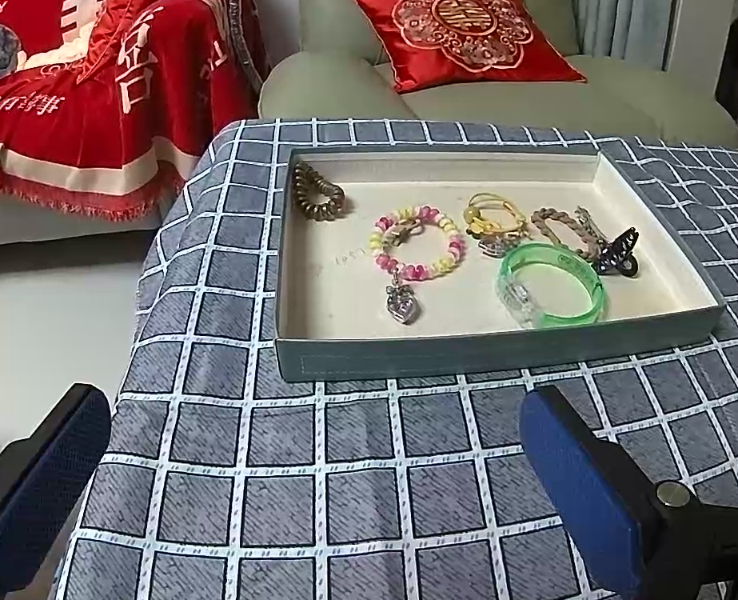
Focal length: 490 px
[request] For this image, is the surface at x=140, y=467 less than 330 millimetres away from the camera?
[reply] Yes.
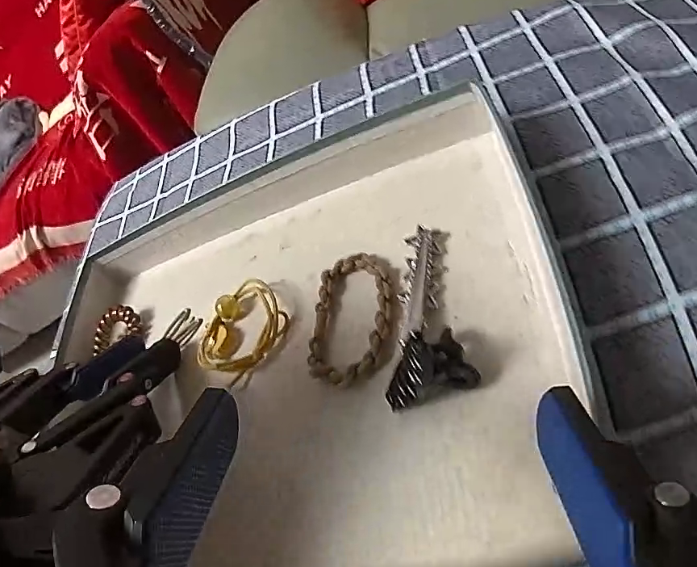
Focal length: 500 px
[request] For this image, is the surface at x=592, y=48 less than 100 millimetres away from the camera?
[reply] No.
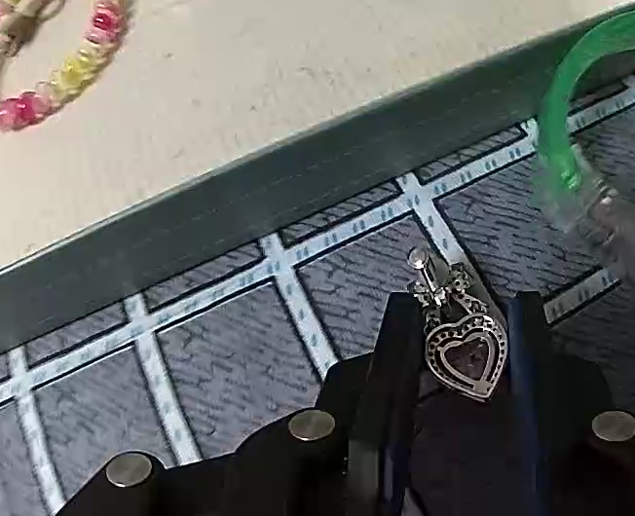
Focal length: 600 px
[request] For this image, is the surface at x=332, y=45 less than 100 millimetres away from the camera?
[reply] No.
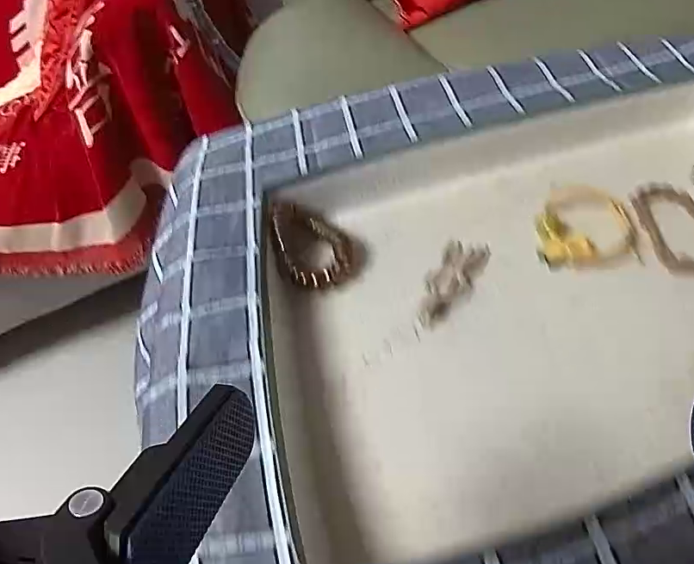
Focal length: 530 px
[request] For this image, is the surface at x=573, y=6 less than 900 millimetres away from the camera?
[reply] Yes.
